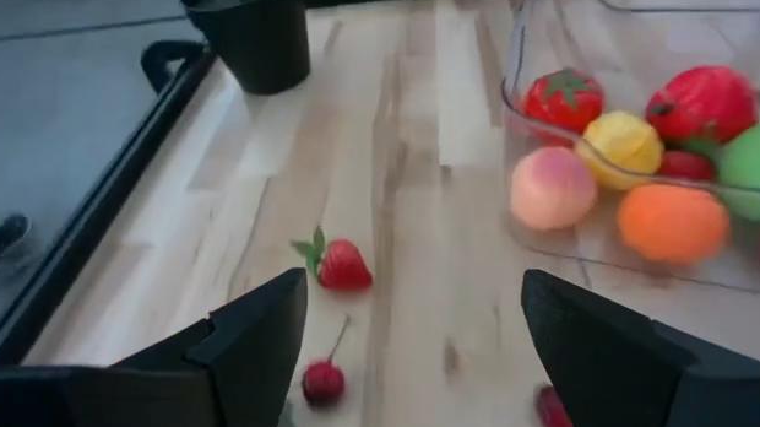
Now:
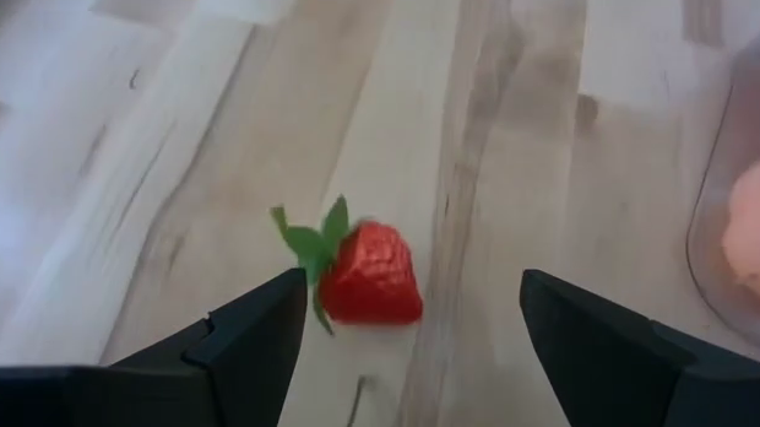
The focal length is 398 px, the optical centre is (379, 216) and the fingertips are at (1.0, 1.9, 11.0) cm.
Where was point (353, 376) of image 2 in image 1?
[341, 319]
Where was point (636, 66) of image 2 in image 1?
[468, 145]
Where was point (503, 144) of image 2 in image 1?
[404, 197]
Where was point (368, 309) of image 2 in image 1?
[342, 282]
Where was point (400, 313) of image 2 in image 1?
[360, 282]
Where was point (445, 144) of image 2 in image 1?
[374, 204]
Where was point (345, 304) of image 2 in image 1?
[330, 280]
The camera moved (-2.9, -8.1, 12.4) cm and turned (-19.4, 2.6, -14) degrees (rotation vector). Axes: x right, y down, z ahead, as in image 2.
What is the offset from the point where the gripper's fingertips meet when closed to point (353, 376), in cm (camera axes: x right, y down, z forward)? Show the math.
Same point in image 1: (341, 319)
Lens distortion: small
With the camera's turn undone = (341, 319) rotated by (19.4, -2.6, 14) degrees = (317, 169)
Shift in y = 169 - 376 = -207 px
Pixels from centre = 169 - 216 = -47 px
Depth = (focal length × move down - pixels from centre × move ahead) / shift = (398 × (-8.1) - (-47) × 12.4) / (-207) = (-3223.8 - (-582.8)) / (-207) = -2641 / (-207) = 12.8 cm
Right of the camera = (x - centre x) × depth / focal length = (353 - 379) × 12.8 / 398 = -0.8 cm
Down from the camera = (y - centre y) × depth / focal length = (376 - 216) × 12.8 / 398 = 5.1 cm
Offset = (right, down, depth) - fingertips = (-0.8, 5.1, 12.8) - (1.0, 1.9, 11.0) = (-1.8, 3.2, 1.8) cm
Would closing now pinch that exact spot? no
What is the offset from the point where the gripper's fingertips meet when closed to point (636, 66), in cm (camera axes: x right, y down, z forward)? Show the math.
Same point in image 1: (468, 145)
Lens distortion: small
With the camera's turn undone = (468, 145) rotated by (19.4, -2.6, 14) degrees = (492, 20)
Shift in x = 492 - 636 = -144 px
Pixels from centre = 492 - 379 = 113 px
Depth = (focal length × move right - pixels from centre × move ahead) / shift = (398 × (-2.9) - 113 × 12.4) / (-144) = (-1154.2 - 1401.2) / (-144) = -2555.4 / (-144) = 17.7 cm
Right of the camera ≈ 11.6 cm
Down from the camera ≈ -6.7 cm
Offset = (right, down, depth) - fingertips = (11.6, -6.7, 17.7) - (1.0, 1.9, 11.0) = (10.6, -8.6, 6.7) cm
Would closing now pinch that exact spot? no
